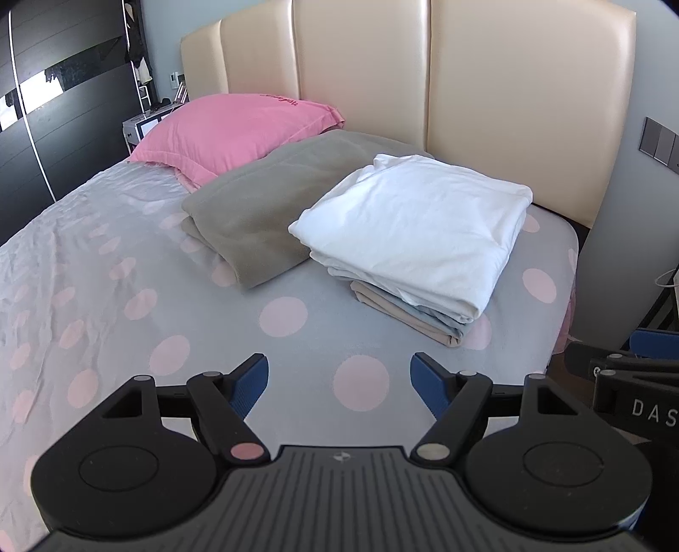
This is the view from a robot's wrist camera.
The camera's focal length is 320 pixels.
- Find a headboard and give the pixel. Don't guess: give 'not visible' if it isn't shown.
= (509, 98)
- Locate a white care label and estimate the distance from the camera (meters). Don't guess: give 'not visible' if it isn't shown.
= not visible
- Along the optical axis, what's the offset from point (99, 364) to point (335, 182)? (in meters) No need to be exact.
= 0.21
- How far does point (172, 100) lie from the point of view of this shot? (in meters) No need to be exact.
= 1.62
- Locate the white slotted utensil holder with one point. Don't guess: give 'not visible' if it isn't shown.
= not visible
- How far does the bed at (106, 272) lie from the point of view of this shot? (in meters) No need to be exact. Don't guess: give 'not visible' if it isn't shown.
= 0.53
